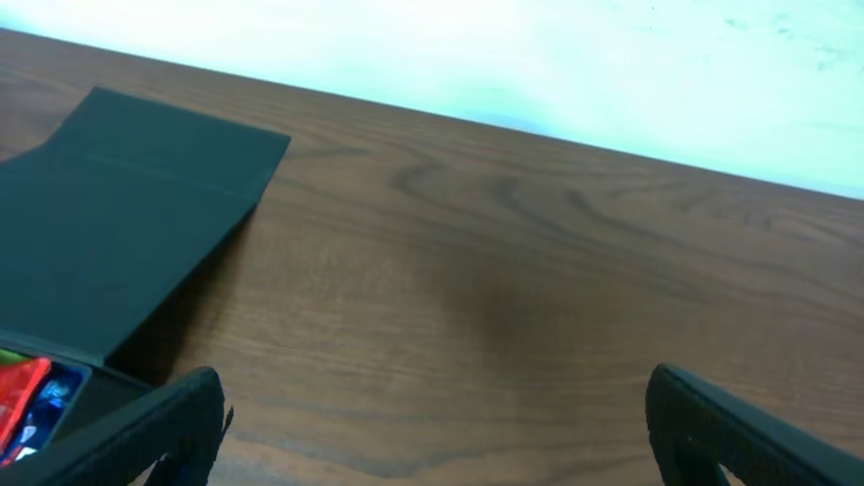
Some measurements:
what's the x/y/z offset of the lid from the fingertips in millimeters? camera axes: x right, y forward, z up
-251, 269, 72
Please report the offset of the red snack packet from the fingertips as a signed x, y, z triple in millimeters along the camera axes x right, y forward, z up.
-241, 167, -47
